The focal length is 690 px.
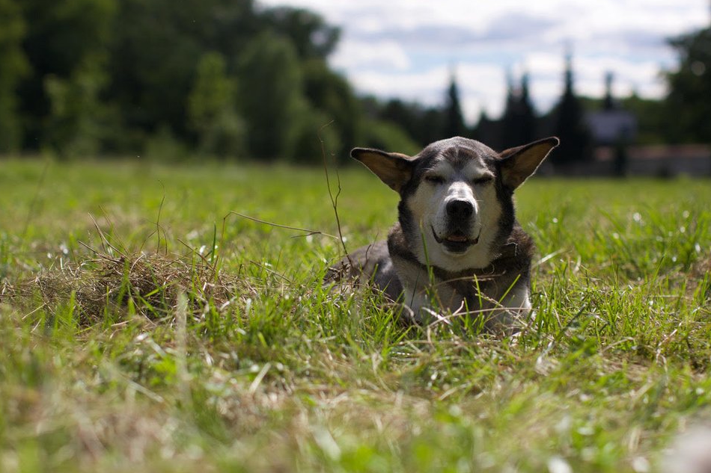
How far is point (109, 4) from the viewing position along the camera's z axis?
5438 cm

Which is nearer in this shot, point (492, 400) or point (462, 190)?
point (492, 400)

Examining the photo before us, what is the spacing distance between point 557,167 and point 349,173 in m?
42.2

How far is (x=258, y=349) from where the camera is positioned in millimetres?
3049

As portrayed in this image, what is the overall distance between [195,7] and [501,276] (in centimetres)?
7491

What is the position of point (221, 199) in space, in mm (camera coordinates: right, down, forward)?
(-2204, -605, 11427)

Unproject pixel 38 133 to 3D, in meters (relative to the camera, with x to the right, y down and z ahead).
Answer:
(-23.23, -7.57, 50.71)

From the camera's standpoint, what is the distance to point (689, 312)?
399 cm

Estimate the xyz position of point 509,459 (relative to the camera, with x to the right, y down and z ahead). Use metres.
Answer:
(0.49, 0.71, 2.21)

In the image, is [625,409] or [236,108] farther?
[236,108]

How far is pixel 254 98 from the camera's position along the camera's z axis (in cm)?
6555

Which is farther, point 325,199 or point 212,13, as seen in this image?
point 212,13

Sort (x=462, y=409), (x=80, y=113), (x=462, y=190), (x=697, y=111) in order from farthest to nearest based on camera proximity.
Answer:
(x=697, y=111)
(x=80, y=113)
(x=462, y=190)
(x=462, y=409)

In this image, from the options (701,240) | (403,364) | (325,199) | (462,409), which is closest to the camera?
(462,409)

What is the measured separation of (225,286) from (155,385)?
958 millimetres

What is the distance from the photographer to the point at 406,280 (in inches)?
174

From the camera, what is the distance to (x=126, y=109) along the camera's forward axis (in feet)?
212

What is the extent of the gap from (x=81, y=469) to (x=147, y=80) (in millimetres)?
68805

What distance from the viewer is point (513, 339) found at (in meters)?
3.56

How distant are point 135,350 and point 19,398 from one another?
69 centimetres

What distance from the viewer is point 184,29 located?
72901mm

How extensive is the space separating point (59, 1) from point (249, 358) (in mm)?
59527

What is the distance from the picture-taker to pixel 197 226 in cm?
754
